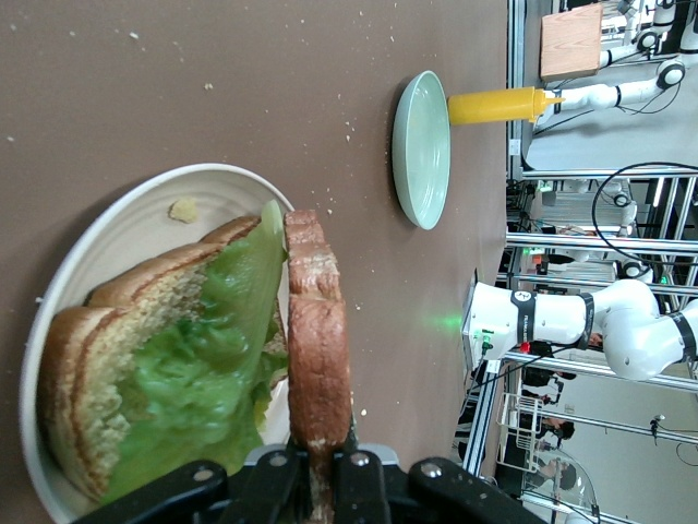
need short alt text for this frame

Robot gripper assembling a lettuce sandwich

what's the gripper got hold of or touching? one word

Bread

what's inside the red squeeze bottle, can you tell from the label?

The bottle is yellow, with no label visible

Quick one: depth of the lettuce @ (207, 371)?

0.210 m

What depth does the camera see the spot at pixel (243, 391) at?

0.221 m

